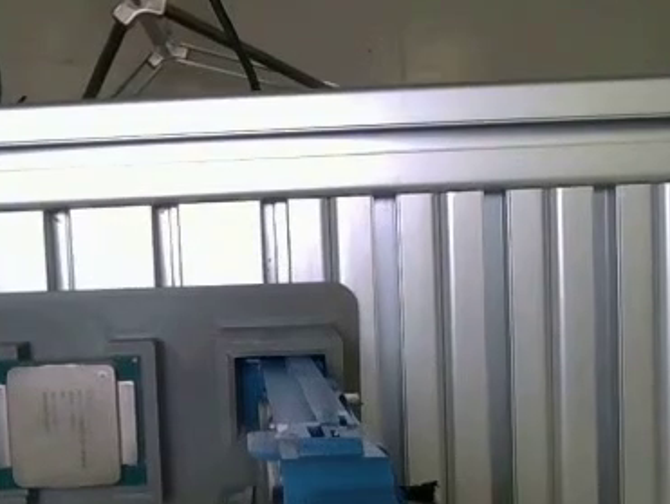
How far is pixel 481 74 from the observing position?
1.121 m

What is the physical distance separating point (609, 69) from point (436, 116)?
3.194ft

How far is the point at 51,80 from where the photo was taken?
1047mm

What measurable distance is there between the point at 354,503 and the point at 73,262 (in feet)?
0.570

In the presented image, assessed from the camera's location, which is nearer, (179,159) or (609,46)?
(179,159)

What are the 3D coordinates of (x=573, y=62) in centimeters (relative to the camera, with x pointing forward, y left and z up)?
(113.7, -35.8, 28.6)

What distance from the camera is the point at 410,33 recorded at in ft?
3.654

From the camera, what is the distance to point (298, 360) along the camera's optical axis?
0.231 metres

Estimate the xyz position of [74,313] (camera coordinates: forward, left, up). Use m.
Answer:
(0.250, 0.094, -0.022)

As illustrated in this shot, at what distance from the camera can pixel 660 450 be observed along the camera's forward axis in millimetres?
277

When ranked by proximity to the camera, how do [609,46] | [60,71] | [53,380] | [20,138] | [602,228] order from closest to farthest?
1. [53,380]
2. [20,138]
3. [602,228]
4. [60,71]
5. [609,46]

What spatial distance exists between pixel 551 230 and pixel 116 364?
0.550ft

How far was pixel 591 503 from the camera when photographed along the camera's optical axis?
27.2 centimetres

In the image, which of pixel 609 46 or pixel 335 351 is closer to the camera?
pixel 335 351

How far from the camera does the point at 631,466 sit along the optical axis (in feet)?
0.901

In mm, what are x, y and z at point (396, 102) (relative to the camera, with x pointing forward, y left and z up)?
(273, -22, 55)

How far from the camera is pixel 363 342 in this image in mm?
267

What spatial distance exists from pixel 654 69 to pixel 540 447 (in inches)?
40.53

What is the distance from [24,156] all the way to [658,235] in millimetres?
240

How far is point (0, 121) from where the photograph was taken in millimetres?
257

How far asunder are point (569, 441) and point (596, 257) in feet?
0.230

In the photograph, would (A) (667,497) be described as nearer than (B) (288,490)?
No

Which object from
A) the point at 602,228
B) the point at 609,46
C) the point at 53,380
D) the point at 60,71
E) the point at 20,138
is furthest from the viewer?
the point at 609,46
